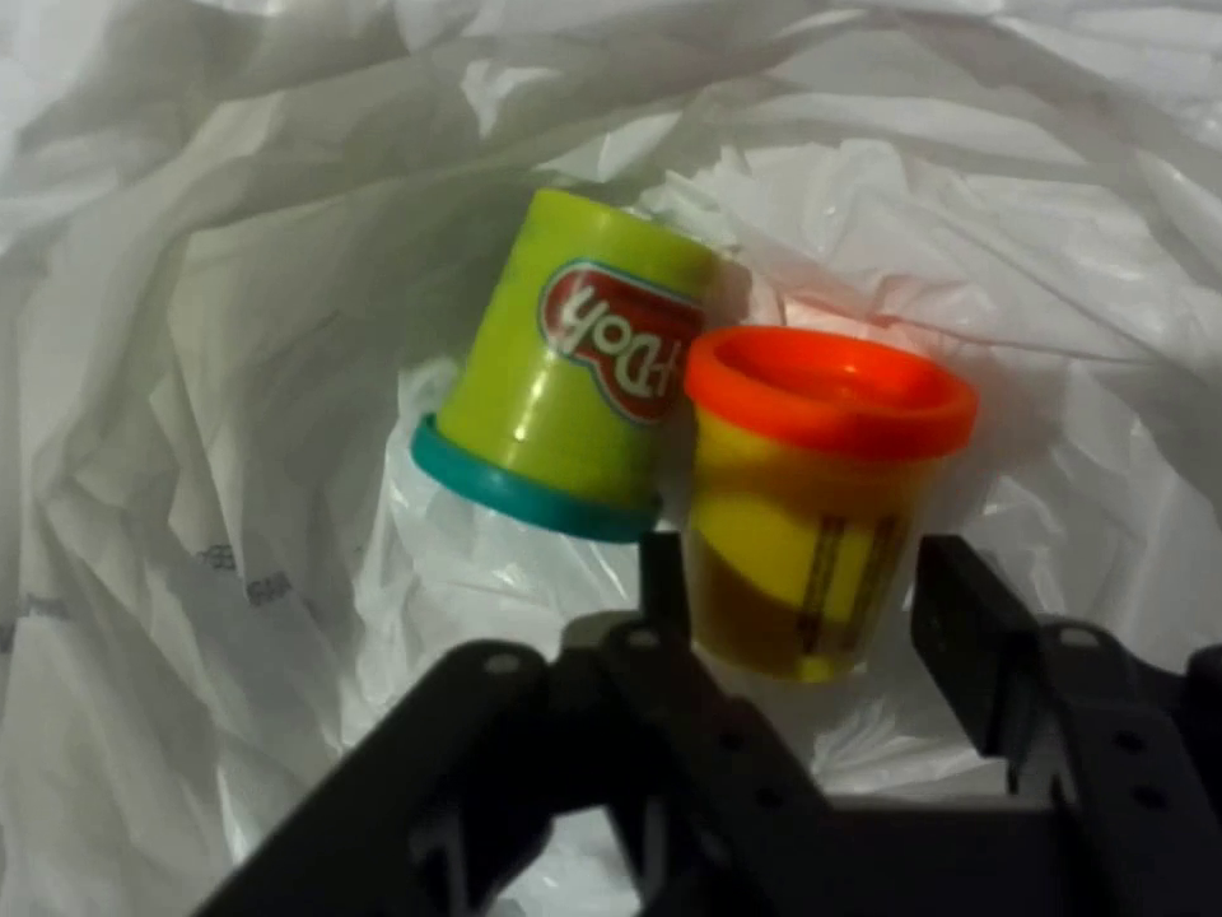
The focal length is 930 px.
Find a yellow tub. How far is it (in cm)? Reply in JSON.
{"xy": [796, 522], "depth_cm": 15.4}
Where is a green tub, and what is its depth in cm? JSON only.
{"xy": [554, 371], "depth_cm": 16.1}
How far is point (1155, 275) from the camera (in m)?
0.152
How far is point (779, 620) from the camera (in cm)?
16.2
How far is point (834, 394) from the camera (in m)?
0.172
